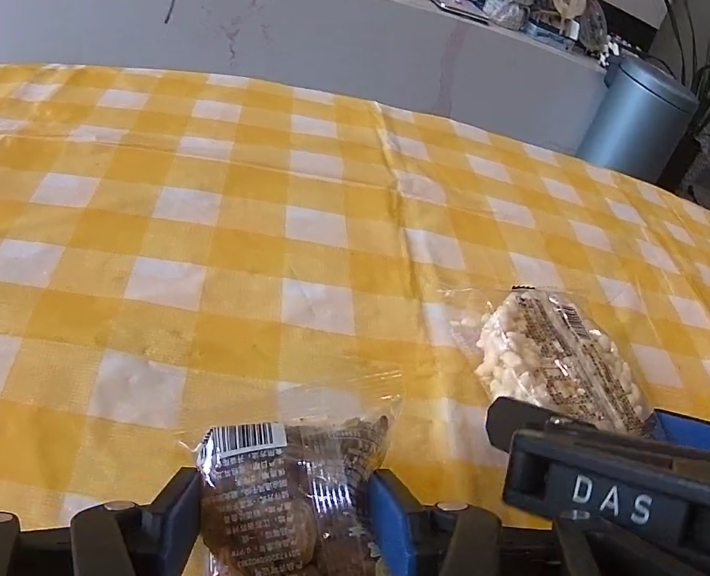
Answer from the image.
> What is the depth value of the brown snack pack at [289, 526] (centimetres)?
12 cm.
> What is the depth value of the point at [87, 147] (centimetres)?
27 cm.
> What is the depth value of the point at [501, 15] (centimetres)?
139 cm.
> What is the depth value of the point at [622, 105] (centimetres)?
132 cm.
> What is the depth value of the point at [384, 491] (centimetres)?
12 cm.
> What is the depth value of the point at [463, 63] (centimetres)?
137 cm.
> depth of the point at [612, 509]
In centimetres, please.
11 cm.
